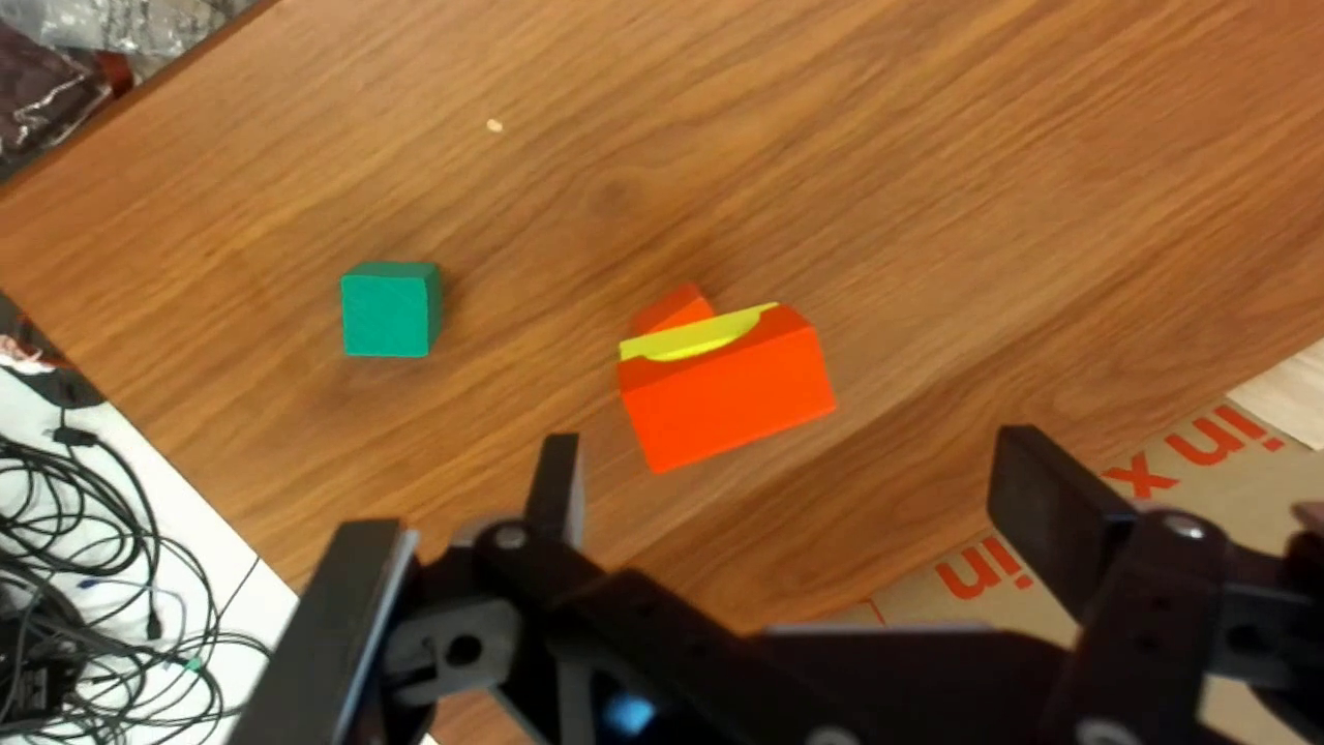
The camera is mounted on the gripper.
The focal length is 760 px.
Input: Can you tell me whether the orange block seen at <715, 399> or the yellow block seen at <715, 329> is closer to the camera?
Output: The orange block
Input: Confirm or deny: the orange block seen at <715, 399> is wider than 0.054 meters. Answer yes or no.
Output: No
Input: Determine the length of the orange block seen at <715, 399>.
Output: 0.059 meters
